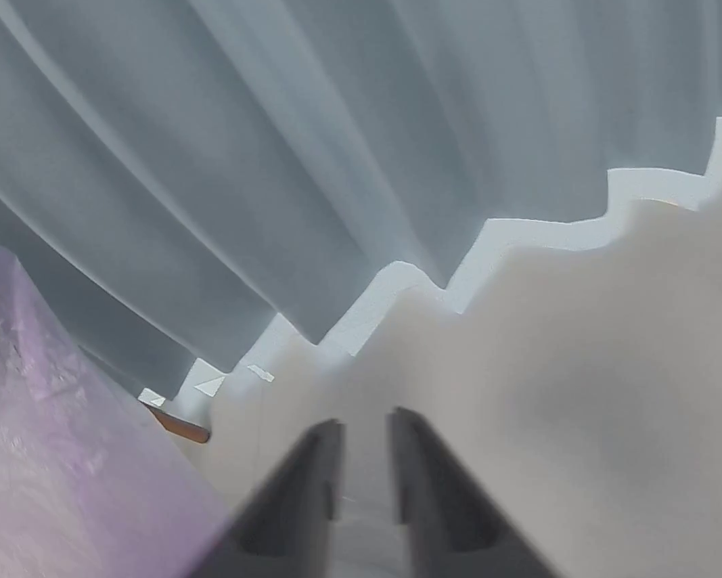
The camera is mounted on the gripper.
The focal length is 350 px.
closer one (pixel (64,151), pixel (68,92)):
pixel (68,92)
lens-to-pixel (458,308) distance:
48.1 cm
pixel (386,61)-pixel (462,97) closer to camera:
pixel (386,61)
depth at pixel (312,28):
23.4 cm
lens-to-pixel (342,10) distance:
24.4 cm
